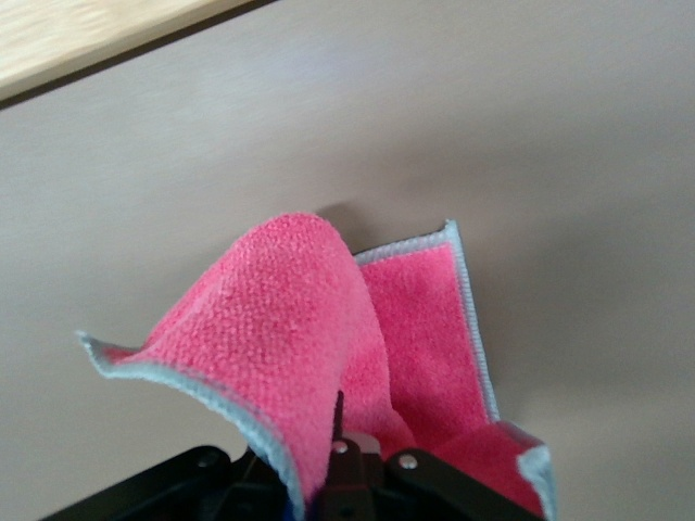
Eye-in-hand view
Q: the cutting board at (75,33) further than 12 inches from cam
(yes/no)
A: no
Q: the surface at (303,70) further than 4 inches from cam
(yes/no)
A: yes
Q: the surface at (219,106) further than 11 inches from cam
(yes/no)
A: no
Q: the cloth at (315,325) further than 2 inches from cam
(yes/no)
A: yes
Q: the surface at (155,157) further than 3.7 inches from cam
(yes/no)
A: yes
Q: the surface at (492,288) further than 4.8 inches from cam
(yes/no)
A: yes
